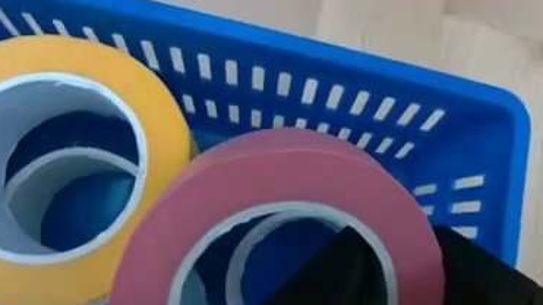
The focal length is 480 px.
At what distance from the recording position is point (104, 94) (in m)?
0.115

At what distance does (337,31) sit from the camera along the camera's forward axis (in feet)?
0.576

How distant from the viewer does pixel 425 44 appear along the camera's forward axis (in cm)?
17.6

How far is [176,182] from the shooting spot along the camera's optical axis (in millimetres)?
86

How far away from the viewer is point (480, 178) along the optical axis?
123 millimetres

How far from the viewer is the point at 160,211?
0.084 meters

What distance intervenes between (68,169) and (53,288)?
1.94 inches

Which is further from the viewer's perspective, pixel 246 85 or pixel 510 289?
pixel 246 85

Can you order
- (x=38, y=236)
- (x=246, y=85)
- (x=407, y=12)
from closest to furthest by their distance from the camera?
(x=246, y=85) → (x=38, y=236) → (x=407, y=12)

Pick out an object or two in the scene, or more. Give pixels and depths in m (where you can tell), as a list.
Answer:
- blue slotted plastic basket (492, 135): 0.119 m
- pink tape roll (280, 267)
- yellow tape roll (31, 181): 0.139 m

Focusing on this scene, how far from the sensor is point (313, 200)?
0.272ft

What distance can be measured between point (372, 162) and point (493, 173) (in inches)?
2.08

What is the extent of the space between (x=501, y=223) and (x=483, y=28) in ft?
0.323

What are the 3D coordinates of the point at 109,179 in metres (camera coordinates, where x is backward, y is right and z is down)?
(-0.158, -0.050, 0.009)

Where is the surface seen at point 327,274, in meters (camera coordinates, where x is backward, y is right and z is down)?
(-0.077, 0.009, 0.020)

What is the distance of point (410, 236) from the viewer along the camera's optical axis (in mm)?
84

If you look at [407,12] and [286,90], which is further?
[407,12]

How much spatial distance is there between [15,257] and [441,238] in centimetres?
8.8
